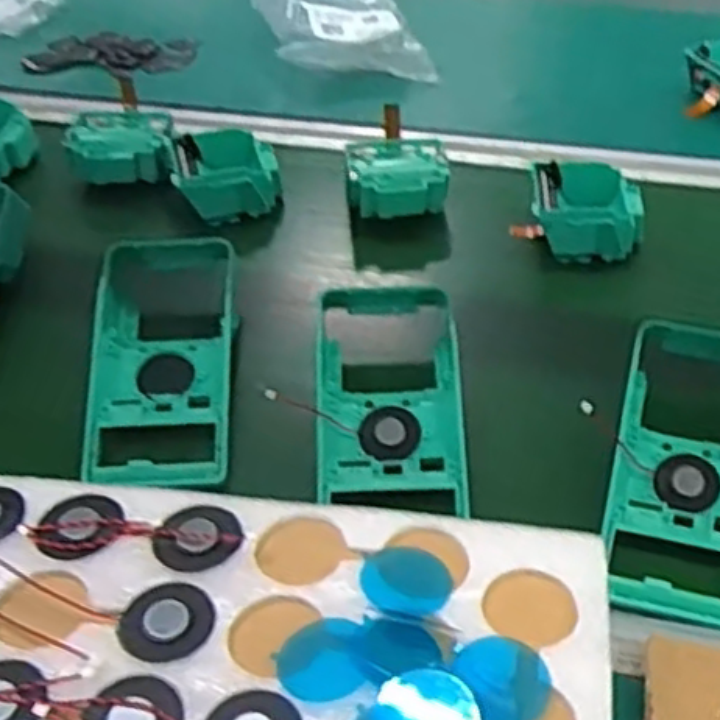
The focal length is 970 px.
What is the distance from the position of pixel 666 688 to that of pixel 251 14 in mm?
766

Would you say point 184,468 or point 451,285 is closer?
point 184,468

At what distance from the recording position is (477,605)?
35.5 cm

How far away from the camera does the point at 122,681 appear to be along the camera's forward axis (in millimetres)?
335

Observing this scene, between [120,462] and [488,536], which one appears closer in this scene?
[488,536]

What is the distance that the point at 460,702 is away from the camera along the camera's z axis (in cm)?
32.1

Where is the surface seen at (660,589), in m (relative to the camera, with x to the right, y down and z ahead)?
(0.152, 0.117, 0.479)

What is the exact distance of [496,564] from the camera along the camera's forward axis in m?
0.367

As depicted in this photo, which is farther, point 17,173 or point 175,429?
point 17,173

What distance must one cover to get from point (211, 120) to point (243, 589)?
1.824ft

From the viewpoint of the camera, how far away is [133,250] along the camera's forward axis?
0.642 m

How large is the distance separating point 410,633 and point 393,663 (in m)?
0.016

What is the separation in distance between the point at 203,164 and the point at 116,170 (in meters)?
0.067

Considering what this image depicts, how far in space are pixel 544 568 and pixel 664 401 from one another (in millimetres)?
252

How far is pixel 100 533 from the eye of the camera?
38.4cm

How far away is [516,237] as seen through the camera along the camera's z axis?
0.730 m

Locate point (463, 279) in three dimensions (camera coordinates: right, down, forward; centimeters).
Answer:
(7.9, -5.8, 73.4)

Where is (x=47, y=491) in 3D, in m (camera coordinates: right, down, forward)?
(-0.129, 0.055, 0.403)

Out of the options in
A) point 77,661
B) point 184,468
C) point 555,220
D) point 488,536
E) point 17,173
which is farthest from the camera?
point 17,173

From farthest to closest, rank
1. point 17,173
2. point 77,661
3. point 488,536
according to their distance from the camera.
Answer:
point 17,173
point 488,536
point 77,661

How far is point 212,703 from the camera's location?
327mm

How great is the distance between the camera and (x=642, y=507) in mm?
507

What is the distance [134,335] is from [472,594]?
0.365 m
